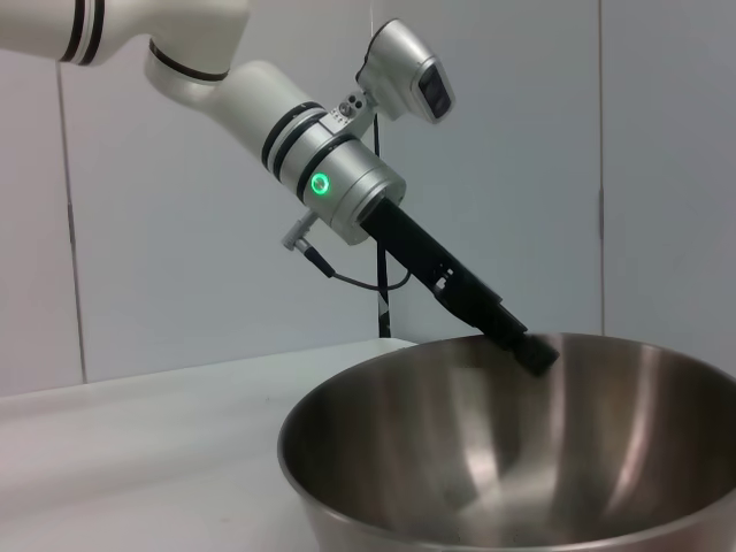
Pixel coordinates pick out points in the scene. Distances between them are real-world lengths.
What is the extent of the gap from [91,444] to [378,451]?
348mm

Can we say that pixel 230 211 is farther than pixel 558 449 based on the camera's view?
Yes

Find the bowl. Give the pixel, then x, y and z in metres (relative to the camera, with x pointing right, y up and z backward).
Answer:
[507,459], at (0.085, -0.118, -0.452)

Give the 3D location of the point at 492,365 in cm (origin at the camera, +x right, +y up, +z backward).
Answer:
(7.8, -5.8, -46.5)

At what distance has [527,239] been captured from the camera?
80.6cm

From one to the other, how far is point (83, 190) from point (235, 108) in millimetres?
418

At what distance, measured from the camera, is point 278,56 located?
37.13 inches

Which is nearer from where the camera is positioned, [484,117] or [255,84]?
[255,84]

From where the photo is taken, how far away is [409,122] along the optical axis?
968mm

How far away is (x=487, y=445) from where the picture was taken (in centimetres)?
45.6

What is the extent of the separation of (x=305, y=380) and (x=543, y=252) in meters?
0.322

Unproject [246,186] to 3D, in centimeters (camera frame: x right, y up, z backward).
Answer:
(-17.4, 12.3, -94.0)

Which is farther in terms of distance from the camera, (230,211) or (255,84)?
(230,211)

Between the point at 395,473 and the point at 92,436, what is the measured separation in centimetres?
37.4

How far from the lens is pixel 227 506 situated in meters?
0.510

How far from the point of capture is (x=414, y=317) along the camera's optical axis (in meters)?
1.028

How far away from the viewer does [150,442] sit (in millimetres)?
653

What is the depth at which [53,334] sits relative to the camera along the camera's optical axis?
0.846m
